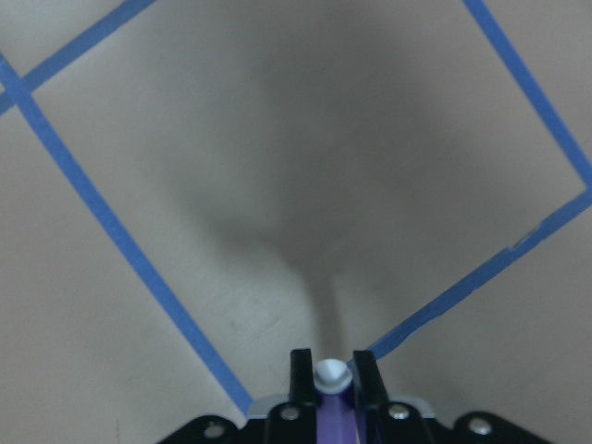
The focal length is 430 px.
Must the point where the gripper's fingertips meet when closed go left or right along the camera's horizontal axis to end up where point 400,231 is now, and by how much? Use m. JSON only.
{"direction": "right", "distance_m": 0.047}

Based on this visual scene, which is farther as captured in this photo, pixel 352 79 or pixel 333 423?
pixel 352 79

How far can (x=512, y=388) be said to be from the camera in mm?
253

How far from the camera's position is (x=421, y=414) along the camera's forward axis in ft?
0.360

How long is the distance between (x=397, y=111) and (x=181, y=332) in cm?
17.8

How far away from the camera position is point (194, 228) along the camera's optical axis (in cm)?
24.7

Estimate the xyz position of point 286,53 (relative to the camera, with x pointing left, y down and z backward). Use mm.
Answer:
(7, -97, -245)

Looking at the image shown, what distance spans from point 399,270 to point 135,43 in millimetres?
199

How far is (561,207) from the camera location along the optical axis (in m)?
0.250

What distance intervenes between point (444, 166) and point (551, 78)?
80mm

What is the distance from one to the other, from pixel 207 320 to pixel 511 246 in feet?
0.598

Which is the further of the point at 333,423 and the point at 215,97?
the point at 215,97

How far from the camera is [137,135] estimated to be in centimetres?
24.5

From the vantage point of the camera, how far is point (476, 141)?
0.814 ft

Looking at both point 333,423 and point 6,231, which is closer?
point 333,423

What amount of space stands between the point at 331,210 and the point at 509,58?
13.4 cm

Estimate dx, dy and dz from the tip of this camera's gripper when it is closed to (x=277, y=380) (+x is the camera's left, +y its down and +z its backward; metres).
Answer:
(0.024, 0.034, -0.091)

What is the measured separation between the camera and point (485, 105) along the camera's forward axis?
9.74 inches

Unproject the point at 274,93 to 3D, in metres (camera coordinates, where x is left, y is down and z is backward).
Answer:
(0.014, -0.074, -0.245)

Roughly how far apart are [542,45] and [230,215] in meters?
0.205

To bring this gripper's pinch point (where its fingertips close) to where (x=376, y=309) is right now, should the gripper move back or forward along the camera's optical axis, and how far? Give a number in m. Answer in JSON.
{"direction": "forward", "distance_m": 0.090}

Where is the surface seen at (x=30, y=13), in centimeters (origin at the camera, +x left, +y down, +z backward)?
(15.1, -11.9, -24.1)

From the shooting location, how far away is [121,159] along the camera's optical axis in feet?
0.804

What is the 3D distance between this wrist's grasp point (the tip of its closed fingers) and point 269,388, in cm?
10.3

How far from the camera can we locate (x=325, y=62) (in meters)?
0.245
